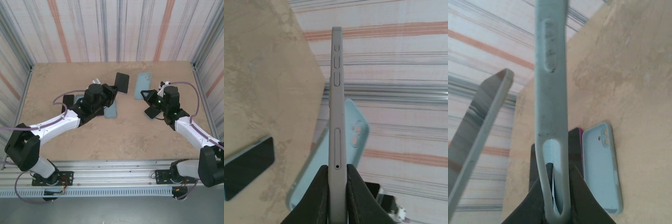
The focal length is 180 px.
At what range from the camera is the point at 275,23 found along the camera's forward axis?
0.423m

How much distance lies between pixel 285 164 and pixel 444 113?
59.3 cm

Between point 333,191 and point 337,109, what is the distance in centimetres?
3.8

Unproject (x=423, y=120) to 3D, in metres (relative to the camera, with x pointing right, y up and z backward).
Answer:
(0.333, -0.031, -0.689)

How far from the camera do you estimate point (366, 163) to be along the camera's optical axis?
668 millimetres

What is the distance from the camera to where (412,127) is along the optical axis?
2.256 feet

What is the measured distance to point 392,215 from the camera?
255mm

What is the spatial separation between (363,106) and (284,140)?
0.388 metres

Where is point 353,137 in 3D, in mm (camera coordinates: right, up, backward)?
(25, -36, -260)

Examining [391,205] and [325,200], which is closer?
[325,200]

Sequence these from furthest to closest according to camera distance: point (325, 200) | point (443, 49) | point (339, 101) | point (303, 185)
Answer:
point (443, 49) > point (303, 185) > point (339, 101) > point (325, 200)

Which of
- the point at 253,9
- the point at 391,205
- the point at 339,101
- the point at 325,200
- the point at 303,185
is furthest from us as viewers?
the point at 253,9

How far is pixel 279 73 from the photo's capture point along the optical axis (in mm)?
454

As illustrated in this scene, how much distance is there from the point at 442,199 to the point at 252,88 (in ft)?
2.084

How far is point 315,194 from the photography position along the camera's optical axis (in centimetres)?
6.4

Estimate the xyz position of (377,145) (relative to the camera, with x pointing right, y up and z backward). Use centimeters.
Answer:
(15.8, -12.4, -68.8)

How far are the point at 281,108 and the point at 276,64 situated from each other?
0.111 meters

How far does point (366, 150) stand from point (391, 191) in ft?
0.540

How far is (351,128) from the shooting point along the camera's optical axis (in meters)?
0.256

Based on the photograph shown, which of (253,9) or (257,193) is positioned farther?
(257,193)

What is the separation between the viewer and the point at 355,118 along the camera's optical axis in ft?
0.851

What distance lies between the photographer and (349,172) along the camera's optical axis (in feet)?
0.261

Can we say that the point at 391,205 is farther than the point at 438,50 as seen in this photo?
No
